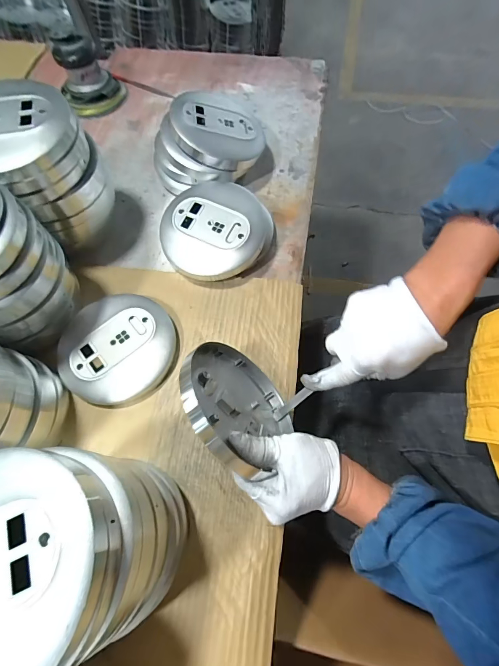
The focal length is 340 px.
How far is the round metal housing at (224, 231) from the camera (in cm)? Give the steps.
Edges: (159, 231), (275, 231)
Real size ≈ 15.4 cm
Size in pixels = 275 - 159 = 116 px
Depth = focal length × real size / size in pixels = 340 × 15.4 / 116 = 45.1 cm
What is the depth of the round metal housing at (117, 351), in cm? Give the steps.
Edges: (56, 351), (178, 351)
Real size ≈ 14.5 cm
Size in pixels = 178 - 56 = 122 px
Depth = focal length × real size / size in pixels = 340 × 14.5 / 122 = 40.4 cm
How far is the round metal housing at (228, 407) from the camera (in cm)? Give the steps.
Edges: (200, 344), (289, 433)
Real size ≈ 12.4 cm
Size in pixels = √((289 - 200)² + (433 - 344)²) = 126 px
Depth = focal length × real size / size in pixels = 340 × 12.4 / 126 = 33.5 cm
